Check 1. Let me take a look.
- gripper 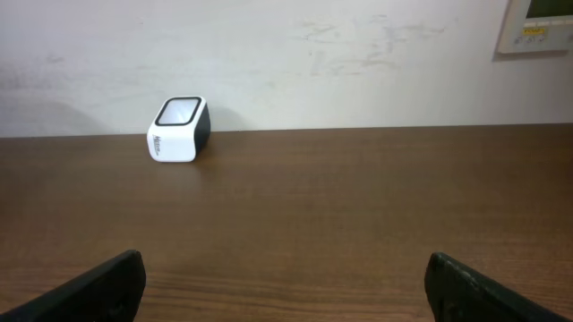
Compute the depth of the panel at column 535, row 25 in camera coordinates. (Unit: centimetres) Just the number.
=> 49.3
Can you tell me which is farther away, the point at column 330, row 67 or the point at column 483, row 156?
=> point at column 330, row 67
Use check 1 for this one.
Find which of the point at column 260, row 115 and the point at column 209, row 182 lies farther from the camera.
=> point at column 260, row 115
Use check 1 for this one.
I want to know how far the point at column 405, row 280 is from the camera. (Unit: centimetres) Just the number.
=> 28.3
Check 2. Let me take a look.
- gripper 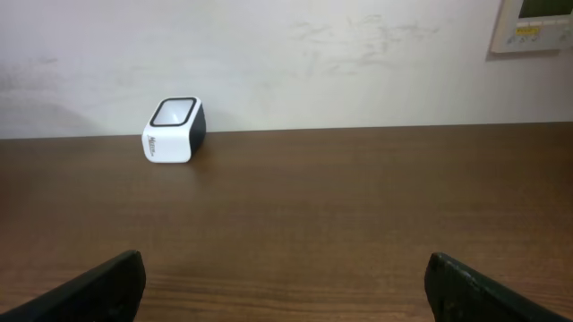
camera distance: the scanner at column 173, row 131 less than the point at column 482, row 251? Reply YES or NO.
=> NO.
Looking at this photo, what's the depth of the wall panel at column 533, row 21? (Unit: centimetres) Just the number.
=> 49.4
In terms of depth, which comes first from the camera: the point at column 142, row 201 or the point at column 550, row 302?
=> point at column 550, row 302
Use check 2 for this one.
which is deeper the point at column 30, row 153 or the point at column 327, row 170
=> point at column 30, row 153
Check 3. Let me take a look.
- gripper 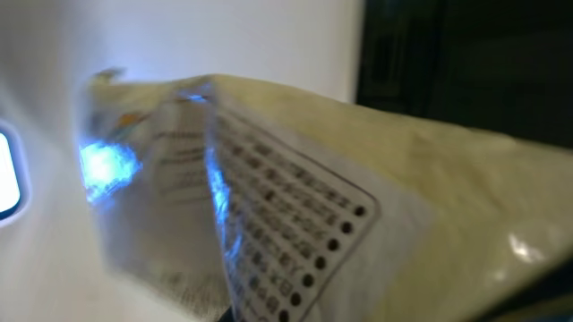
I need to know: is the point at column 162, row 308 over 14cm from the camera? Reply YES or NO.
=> YES.
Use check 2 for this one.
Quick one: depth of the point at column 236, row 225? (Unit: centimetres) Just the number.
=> 37.1
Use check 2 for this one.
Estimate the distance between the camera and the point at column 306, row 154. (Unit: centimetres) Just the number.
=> 52.8
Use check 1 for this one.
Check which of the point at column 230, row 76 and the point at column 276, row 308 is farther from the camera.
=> point at column 230, row 76
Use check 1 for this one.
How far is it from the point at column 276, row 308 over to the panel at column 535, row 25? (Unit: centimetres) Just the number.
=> 61.5
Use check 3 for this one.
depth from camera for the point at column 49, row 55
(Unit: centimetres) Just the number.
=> 25.3
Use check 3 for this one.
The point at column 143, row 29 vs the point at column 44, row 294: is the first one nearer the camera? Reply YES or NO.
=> YES.
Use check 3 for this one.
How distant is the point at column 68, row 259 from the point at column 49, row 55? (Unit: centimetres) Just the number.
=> 20.8
